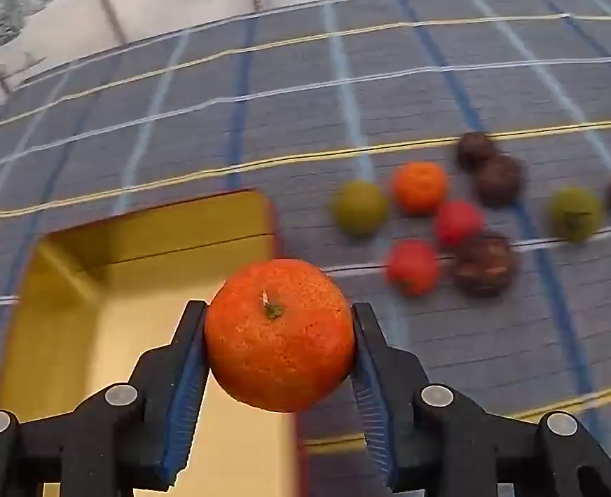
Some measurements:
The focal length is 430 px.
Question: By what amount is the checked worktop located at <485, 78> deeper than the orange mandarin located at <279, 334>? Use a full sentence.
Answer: Along the viewing axis, the checked worktop located at <485, 78> lies beyond the orange mandarin located at <279, 334> by 26.7 centimetres.

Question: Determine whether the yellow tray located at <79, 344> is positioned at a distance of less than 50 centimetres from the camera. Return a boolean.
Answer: True

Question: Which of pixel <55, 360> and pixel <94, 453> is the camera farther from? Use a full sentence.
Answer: Looking at pixel <55, 360> and pixel <94, 453>, the one further back is pixel <55, 360>.

